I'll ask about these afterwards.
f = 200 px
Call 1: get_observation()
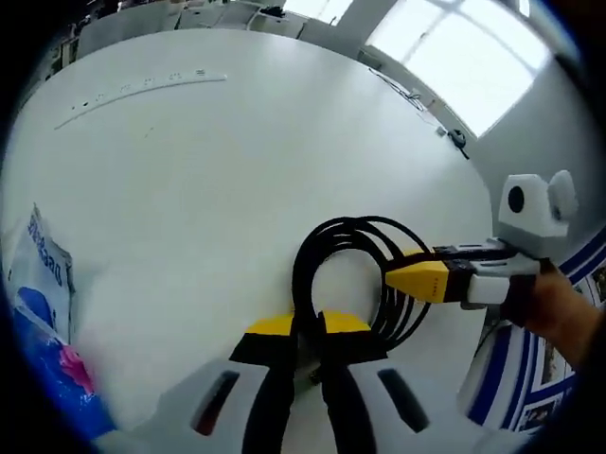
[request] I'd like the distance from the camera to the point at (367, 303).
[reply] 15.1 centimetres
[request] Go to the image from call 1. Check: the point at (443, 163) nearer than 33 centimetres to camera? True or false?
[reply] false
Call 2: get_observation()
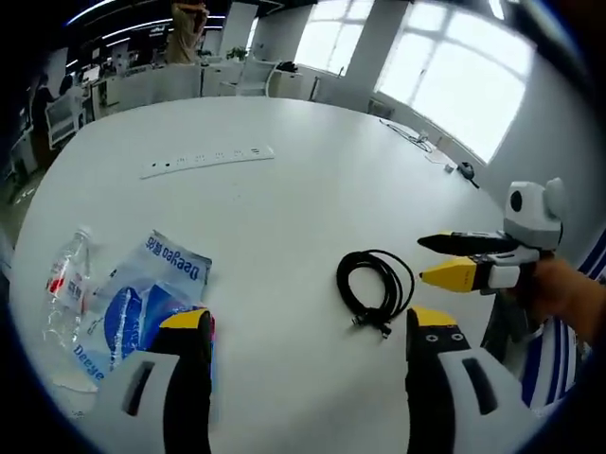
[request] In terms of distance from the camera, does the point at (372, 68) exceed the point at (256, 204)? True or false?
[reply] true
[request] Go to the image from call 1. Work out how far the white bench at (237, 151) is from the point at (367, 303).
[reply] 17.6 centimetres
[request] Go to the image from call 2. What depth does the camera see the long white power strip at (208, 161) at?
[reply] 35.0 centimetres
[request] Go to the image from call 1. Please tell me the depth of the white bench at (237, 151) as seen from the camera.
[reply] 16.7 centimetres
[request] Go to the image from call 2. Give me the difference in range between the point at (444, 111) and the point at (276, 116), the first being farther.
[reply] 95.1 centimetres
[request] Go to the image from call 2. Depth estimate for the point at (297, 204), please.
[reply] 33.3 centimetres
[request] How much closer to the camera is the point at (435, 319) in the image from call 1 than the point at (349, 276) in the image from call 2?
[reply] 8.6 centimetres
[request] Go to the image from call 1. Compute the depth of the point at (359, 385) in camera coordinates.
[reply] 4.8 centimetres
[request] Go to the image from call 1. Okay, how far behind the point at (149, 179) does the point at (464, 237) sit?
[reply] 19.5 centimetres
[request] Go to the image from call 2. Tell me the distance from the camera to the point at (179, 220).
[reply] 24.1 centimetres
